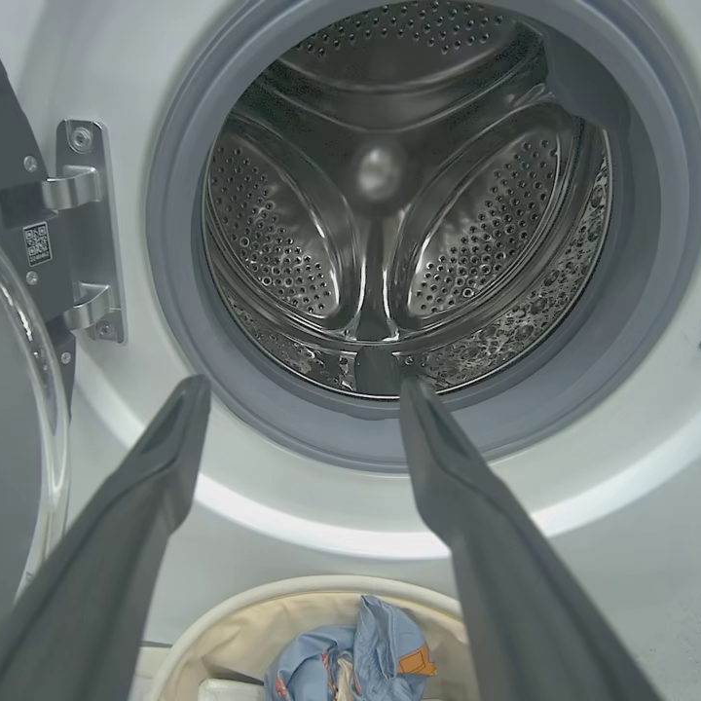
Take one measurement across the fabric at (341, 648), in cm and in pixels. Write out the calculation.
True size ≈ 12.1 cm
Edges: (283, 648), (427, 648)
Size in the image = 427 - 283 = 144 px
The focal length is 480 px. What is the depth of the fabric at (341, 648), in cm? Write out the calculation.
Distance from the camera = focal length · true size / size in the image = 480 · 12.1 / 144 = 40.3 cm
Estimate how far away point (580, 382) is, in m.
0.325
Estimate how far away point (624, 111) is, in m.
0.253
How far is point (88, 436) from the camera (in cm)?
35.8
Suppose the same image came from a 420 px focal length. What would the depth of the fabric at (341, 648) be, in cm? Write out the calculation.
Distance from the camera = focal length · true size / size in the image = 420 · 12.1 / 144 = 35.3 cm
